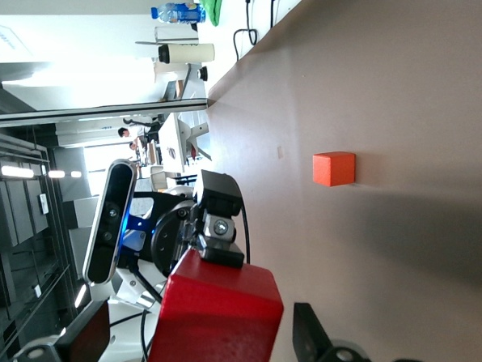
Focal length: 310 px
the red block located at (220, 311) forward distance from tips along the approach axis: 14mm
